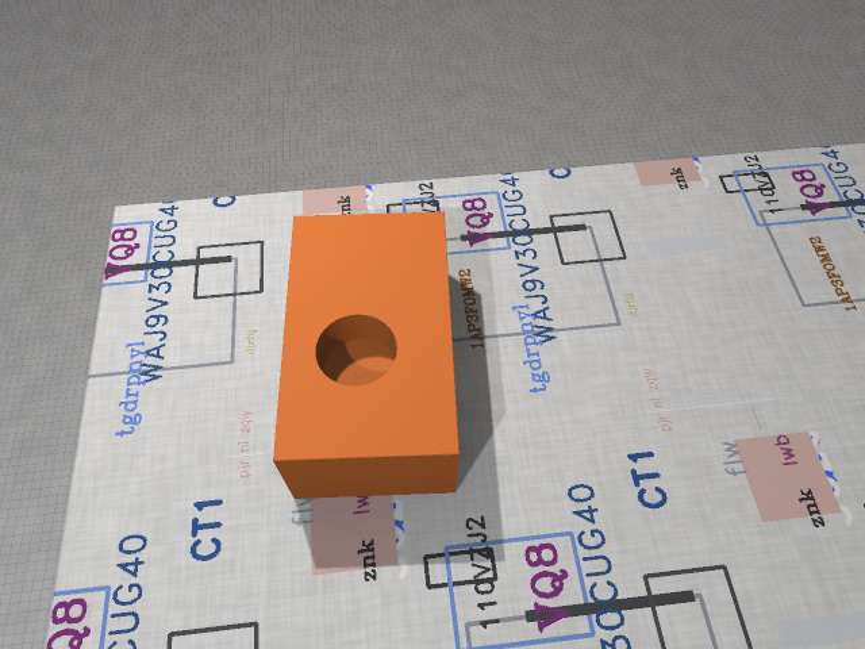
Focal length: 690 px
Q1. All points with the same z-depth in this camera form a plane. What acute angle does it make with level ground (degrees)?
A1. Roughly 31°.

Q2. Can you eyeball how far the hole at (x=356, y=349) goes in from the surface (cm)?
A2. Roughly 3 cm.

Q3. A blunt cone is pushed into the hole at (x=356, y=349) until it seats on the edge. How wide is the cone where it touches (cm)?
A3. Roughly 5 cm.

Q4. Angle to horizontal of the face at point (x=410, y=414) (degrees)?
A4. Roughly 0°.

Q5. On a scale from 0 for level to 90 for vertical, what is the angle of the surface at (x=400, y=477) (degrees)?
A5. Roughly 90°.

